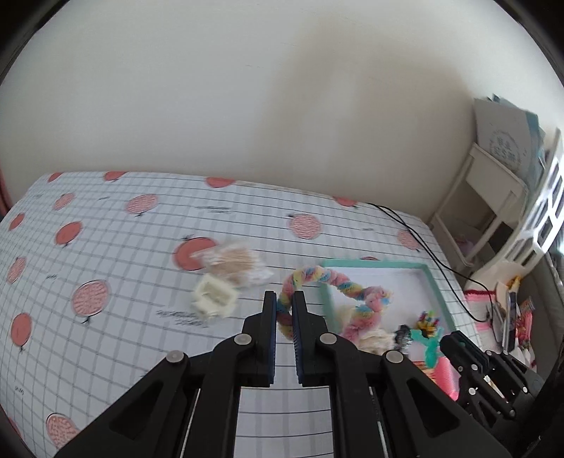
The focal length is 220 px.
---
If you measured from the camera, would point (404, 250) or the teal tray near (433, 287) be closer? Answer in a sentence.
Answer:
Pretty sure it's the teal tray near (433, 287).
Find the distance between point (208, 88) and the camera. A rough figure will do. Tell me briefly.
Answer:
Depth: 360 mm.
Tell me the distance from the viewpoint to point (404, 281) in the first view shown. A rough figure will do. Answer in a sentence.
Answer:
Its depth is about 345 mm.
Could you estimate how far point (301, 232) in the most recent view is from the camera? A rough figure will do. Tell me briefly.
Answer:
Maybe 384 mm.
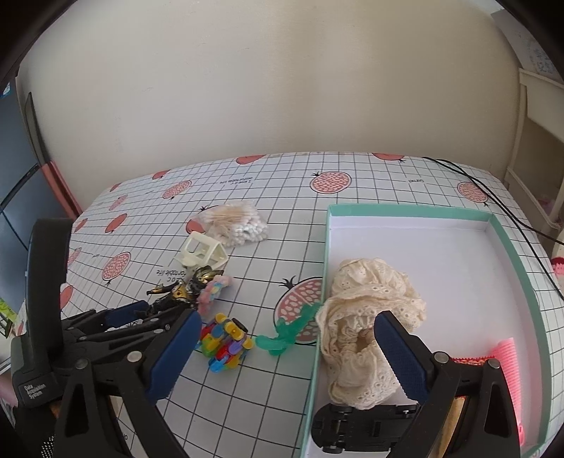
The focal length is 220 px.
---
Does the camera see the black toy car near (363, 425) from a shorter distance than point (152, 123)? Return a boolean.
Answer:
true
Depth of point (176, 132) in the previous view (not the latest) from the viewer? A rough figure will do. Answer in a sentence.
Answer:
I'd say 423 mm.
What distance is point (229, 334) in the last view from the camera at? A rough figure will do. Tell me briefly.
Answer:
148 mm or so.
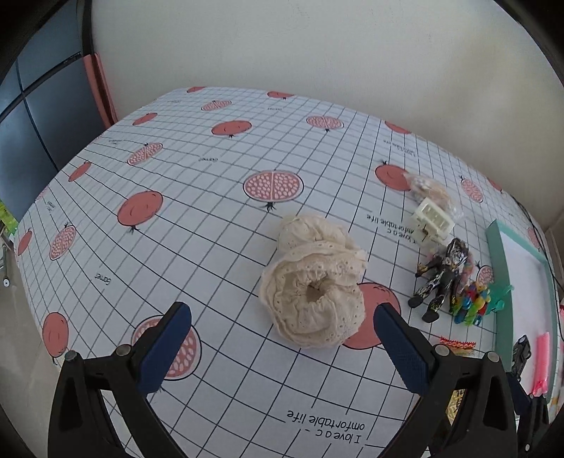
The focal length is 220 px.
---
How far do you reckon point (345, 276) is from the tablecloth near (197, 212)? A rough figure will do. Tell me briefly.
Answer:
About 174 mm.
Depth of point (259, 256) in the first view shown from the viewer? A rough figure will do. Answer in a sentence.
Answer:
Its depth is about 328 mm.
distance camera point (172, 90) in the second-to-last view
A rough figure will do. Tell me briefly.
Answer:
400 mm.
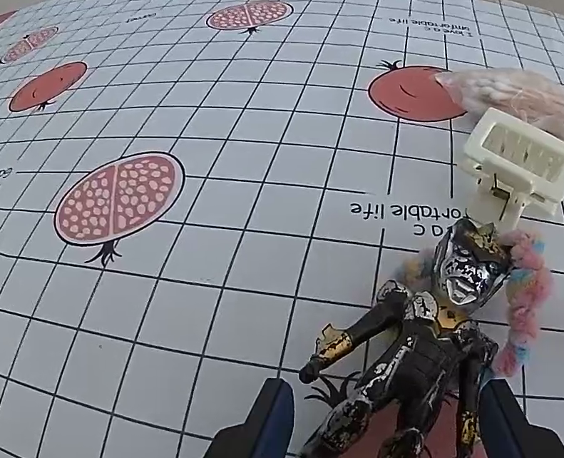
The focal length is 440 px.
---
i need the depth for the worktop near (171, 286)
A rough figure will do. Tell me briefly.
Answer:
About 174 mm.
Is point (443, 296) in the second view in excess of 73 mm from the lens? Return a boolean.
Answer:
true
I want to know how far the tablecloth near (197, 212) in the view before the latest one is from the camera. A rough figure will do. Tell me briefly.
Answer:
About 234 mm from the camera.
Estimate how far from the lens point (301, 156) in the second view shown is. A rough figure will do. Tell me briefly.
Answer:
404 mm.
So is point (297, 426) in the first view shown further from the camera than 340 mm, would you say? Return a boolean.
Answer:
false
